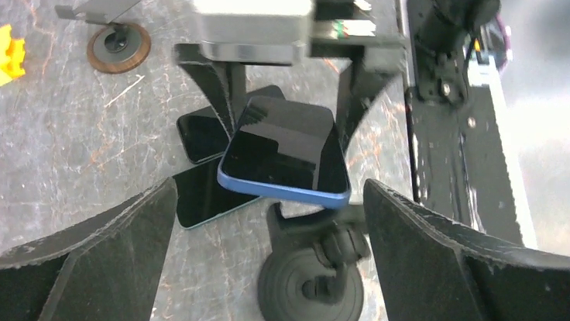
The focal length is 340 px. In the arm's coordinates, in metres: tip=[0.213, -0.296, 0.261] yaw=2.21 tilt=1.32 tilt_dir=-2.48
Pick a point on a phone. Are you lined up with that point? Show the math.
Phone: at (286, 153)
Where the gripper would land if lowered straight down: (273, 202)
Error right in the image ≈ 0.006 m
Error up in the image ≈ 0.034 m
Image right, in the arm's axes = (cos(yaw), sin(yaw)) = (cos(2.21), sin(2.21)) = (-0.597, 0.803)
Image up, in the arm's axes = (-sin(yaw), cos(yaw)) = (-0.803, -0.597)
Move = error right × image right + error up × image up = 0.006 × (-0.597, 0.803) + 0.034 × (-0.803, -0.597) = (-0.031, -0.015) m
Goal = tip + move = (0.213, -0.296) + (-0.031, -0.015) = (0.182, -0.311) m
Distance to move = √((-0.031)² + (-0.015)²) = 0.034 m
Lined up (within 0.02 m)? 0.034 ≥ 0.02, so no
